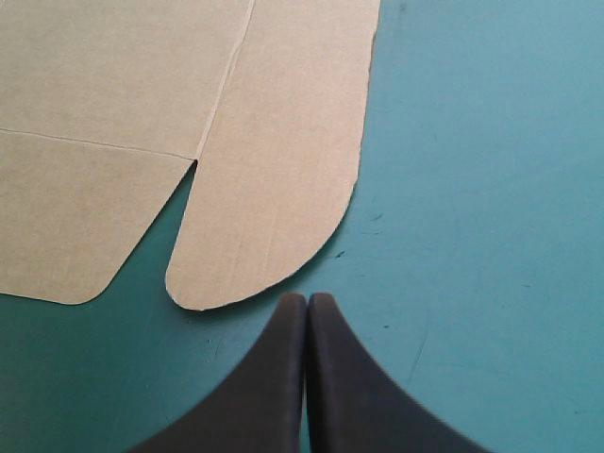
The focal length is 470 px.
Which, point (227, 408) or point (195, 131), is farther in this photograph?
point (195, 131)

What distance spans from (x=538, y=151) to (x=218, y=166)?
194 millimetres

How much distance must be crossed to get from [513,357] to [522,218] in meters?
0.078

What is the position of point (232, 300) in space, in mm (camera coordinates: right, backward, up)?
(-35, -242, -50)

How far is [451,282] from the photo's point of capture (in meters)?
0.248

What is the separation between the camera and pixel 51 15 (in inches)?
13.12

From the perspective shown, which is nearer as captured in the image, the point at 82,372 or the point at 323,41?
the point at 82,372

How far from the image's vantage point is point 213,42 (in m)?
0.323

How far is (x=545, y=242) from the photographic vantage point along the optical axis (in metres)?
0.259

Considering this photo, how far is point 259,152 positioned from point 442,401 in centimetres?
16.7

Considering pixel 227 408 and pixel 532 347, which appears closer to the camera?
pixel 227 408

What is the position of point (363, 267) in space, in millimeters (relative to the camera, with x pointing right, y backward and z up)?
(34, -252, -34)

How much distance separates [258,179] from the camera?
0.275 metres

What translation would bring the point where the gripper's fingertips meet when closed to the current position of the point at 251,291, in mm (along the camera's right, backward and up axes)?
(-27, -122, -13)

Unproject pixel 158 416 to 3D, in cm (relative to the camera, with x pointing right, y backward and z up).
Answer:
(-6.7, -21.9, -9.9)

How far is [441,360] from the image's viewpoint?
230 mm

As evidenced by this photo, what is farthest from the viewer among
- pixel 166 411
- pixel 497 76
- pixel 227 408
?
pixel 497 76

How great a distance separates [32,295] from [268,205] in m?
0.131

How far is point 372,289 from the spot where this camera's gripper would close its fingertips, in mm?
130

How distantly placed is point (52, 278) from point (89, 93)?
4.85 inches

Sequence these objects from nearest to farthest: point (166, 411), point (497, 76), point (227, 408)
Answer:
point (227, 408)
point (166, 411)
point (497, 76)

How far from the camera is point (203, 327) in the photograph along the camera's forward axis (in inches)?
9.34

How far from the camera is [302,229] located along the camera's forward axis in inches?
10.24

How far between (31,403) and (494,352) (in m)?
0.224

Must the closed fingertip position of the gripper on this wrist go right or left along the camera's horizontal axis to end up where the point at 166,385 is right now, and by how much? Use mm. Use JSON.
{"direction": "left", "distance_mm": 66}

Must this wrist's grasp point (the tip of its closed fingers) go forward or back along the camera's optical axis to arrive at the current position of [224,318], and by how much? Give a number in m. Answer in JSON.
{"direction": "forward", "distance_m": 0.117}

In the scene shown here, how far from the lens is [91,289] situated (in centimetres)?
24.5
